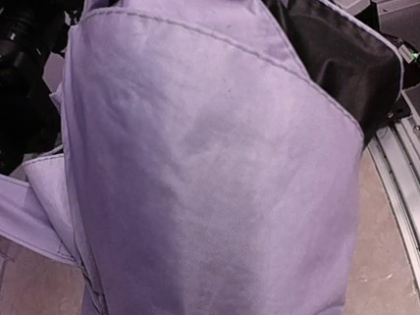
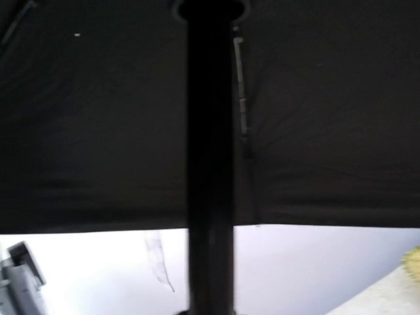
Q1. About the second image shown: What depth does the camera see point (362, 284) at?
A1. 700 mm

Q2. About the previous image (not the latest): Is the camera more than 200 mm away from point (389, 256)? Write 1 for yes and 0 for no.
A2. 1

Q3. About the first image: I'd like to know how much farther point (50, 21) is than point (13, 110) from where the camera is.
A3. 60 mm

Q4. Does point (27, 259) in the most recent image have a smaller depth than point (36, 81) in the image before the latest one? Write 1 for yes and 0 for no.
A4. 0

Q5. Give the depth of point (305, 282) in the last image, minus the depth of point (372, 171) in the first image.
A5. 267 mm

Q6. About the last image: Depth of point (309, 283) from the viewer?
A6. 681 mm

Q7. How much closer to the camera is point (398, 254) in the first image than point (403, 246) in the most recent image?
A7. 389 mm

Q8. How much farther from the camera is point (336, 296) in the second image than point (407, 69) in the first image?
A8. 214 mm

